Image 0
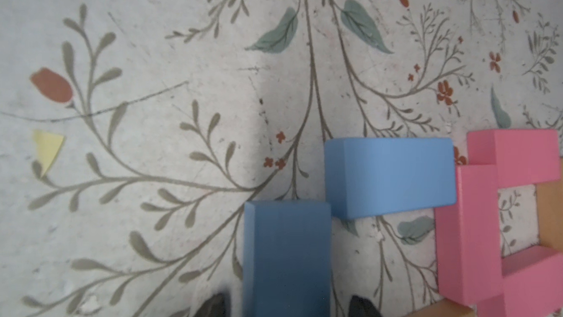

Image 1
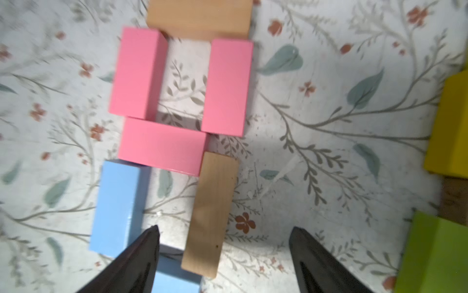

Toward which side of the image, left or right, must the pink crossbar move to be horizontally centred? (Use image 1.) Right
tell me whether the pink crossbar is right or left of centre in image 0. Right
